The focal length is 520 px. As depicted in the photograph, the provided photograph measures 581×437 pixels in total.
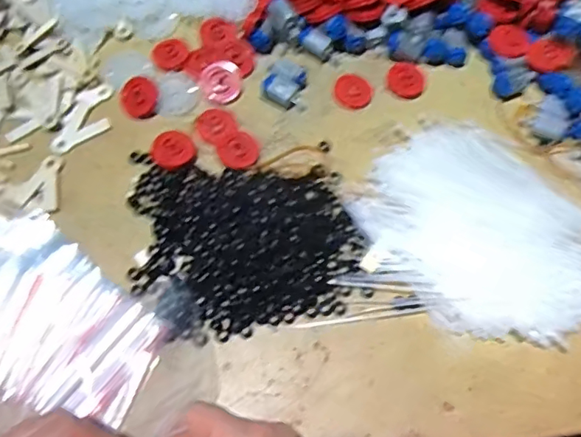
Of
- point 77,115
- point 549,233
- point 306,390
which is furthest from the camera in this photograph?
point 77,115

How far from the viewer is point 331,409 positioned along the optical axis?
32.5 centimetres

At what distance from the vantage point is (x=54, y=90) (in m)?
0.410

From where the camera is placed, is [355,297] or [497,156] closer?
[355,297]

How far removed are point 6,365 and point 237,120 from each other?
233 mm

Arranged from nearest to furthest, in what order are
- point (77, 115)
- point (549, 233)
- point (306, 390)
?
1. point (306, 390)
2. point (549, 233)
3. point (77, 115)

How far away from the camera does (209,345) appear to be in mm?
340

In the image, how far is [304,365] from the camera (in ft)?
1.108

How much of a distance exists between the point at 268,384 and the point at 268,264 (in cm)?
7.6

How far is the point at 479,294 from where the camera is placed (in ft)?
1.145

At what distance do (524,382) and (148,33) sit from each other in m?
0.393

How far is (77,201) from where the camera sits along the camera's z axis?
381mm

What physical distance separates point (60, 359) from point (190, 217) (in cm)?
12.2

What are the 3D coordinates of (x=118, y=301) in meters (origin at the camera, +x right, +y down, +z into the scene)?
(-0.115, 0.055, 0.348)

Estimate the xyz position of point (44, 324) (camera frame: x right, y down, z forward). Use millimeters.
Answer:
(-161, 69, 342)

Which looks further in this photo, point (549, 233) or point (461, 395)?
point (549, 233)

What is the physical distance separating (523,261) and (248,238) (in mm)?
189

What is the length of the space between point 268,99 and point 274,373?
21.1cm

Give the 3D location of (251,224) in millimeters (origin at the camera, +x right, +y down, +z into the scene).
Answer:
(-26, 4, 350)

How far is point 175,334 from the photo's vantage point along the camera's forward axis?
1.109 feet

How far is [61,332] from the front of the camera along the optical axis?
0.339 metres

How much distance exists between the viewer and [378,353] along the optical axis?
13.50 inches

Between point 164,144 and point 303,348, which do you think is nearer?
point 303,348
